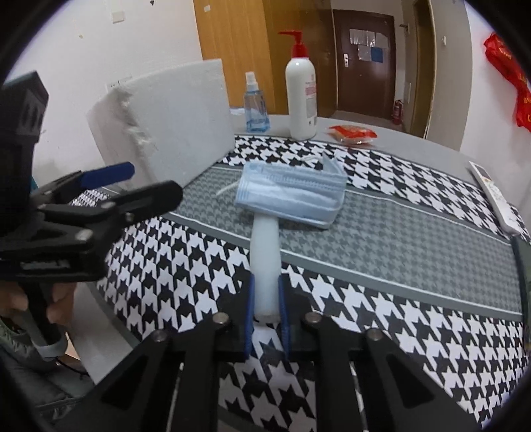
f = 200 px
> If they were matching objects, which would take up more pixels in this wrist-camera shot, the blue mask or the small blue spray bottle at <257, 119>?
the blue mask
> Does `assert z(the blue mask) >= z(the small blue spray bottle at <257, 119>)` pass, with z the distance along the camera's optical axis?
no
